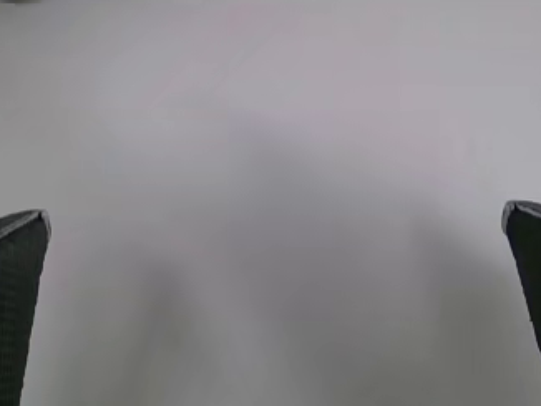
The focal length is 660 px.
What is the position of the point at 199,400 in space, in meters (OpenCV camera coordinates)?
(-0.015, 0.041, 0.138)

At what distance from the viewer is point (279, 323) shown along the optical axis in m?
0.150

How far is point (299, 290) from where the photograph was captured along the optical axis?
6.08 inches

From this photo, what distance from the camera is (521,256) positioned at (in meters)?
0.102

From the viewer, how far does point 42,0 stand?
21.2cm

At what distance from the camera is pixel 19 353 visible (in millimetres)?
88

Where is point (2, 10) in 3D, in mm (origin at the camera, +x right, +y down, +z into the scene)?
(-88, -63, 208)

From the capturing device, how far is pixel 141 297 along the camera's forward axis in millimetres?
148

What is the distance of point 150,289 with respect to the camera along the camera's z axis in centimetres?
15.0

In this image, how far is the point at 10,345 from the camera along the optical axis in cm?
8.3

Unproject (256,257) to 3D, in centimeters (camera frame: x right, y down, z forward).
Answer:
(-0.4, 1.3, 15.9)

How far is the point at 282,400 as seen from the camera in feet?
0.459
